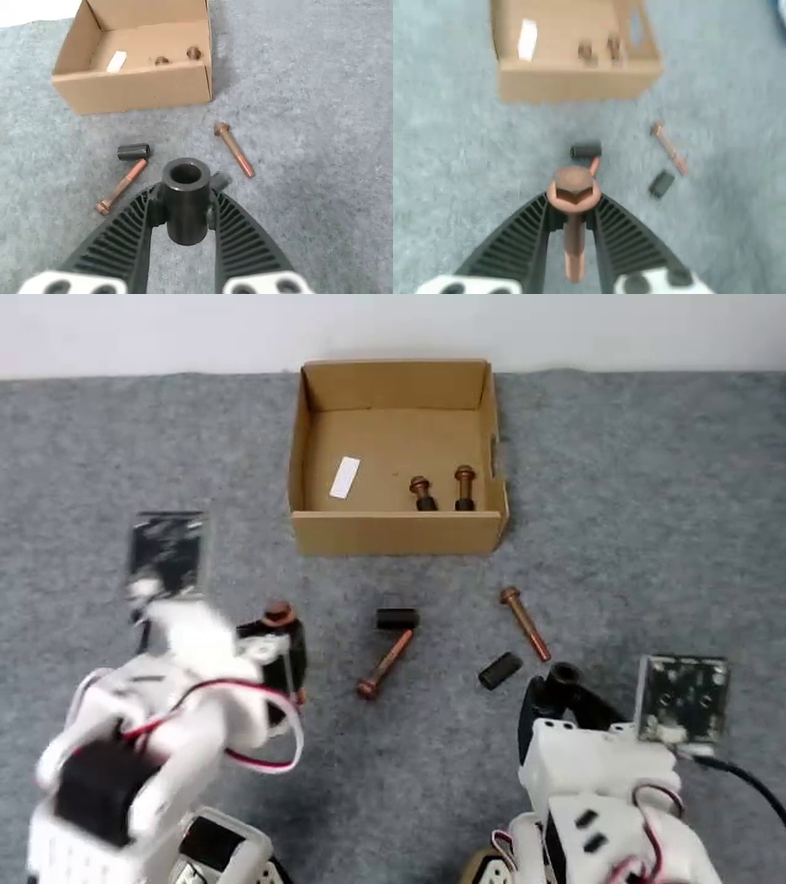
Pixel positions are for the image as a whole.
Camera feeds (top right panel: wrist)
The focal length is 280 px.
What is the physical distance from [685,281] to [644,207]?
0.869 feet

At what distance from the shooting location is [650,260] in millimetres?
84

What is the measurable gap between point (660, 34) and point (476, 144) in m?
0.328

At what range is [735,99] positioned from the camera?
1.448ft

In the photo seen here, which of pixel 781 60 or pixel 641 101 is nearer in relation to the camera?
pixel 641 101

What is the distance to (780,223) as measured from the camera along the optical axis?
38.1cm

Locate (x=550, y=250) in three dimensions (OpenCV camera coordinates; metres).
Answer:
(-0.039, 0.107, 0.287)

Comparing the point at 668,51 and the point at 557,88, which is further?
the point at 668,51

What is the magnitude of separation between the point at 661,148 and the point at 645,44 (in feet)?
0.455

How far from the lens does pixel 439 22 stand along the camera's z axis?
0.347 meters

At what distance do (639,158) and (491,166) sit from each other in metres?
0.178

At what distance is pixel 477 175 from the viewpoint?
11.56 inches

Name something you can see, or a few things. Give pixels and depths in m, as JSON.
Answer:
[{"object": "copper bolt", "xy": [572, 242], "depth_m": 0.134}]

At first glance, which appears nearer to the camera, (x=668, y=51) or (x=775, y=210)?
(x=775, y=210)

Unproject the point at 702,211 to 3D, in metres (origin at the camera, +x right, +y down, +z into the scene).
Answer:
(0.144, 0.082, 0.353)

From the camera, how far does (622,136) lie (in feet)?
1.181

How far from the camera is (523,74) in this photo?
0.285 metres

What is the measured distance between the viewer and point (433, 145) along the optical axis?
0.959 ft
